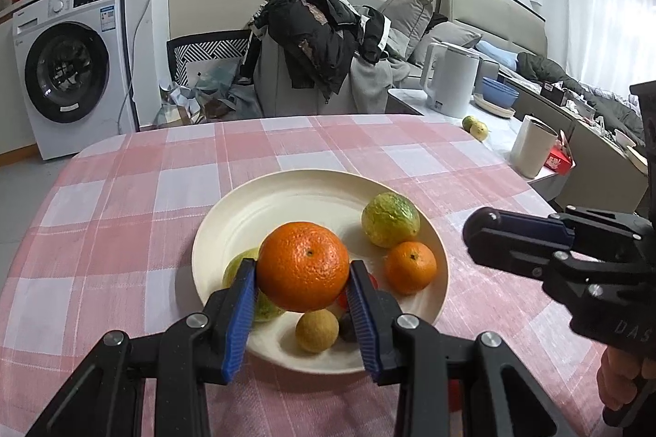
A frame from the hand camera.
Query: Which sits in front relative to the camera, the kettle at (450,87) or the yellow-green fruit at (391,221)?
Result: the yellow-green fruit
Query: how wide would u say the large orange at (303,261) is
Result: approx. 3.7 centimetres
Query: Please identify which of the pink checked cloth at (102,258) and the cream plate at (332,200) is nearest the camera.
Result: the pink checked cloth
